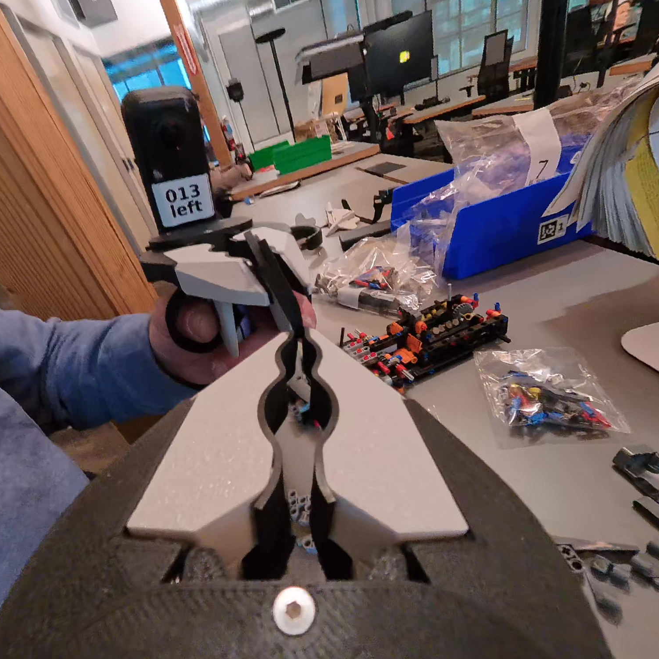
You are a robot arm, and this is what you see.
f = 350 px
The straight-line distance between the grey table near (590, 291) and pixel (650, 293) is 2.0 in.
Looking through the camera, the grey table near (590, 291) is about 17.4 in away.
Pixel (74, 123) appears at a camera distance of 141.5 in.
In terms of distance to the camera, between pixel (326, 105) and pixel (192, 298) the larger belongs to pixel (326, 105).
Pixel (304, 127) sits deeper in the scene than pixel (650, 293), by 88.8 in.
